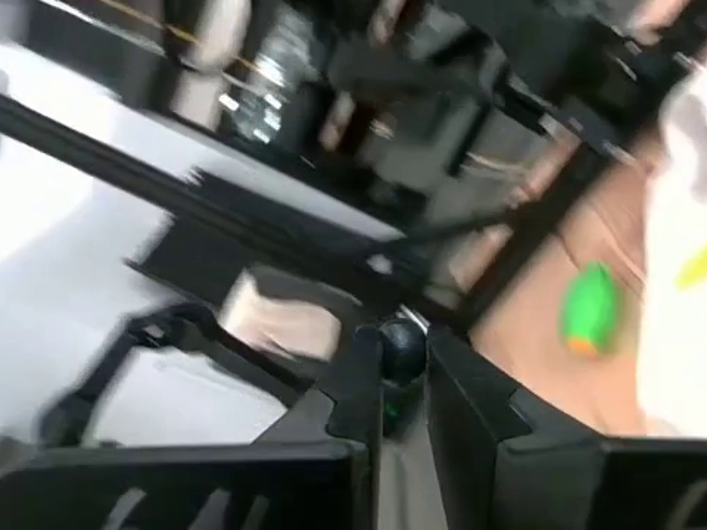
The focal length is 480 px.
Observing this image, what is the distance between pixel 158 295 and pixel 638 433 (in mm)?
2744

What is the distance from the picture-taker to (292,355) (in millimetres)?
1802

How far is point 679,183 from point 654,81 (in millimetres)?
159

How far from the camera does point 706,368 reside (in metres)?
0.34

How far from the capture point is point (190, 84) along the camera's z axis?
2542mm

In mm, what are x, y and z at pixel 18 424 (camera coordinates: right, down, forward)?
(-1847, 881, 2639)

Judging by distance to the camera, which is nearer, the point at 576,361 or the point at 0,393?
the point at 576,361

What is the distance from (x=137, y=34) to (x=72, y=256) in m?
1.28

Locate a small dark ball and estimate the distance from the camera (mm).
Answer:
[399, 349], 102 mm

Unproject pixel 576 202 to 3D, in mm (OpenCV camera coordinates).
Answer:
(276, -77, 584)

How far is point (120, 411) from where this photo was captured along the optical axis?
2781 millimetres

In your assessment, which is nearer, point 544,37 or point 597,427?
point 597,427

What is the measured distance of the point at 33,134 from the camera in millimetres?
527

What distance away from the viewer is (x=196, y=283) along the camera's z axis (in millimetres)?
2683

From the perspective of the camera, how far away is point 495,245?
2.321ft

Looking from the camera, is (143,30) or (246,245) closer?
(246,245)

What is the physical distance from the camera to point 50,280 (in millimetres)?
2695

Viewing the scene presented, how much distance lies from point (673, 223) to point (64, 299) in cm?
297.0
